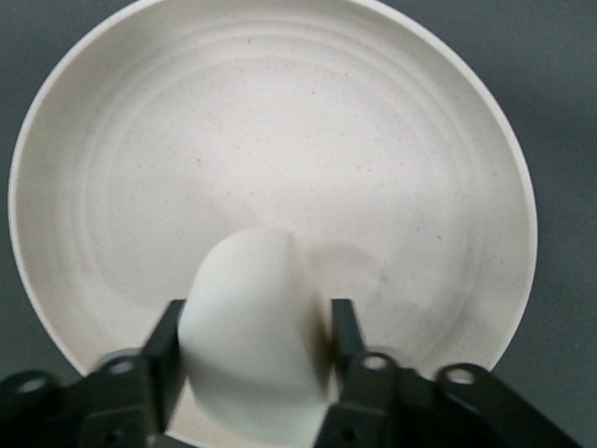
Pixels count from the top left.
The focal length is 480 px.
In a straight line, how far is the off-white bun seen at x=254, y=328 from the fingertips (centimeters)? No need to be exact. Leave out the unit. 3
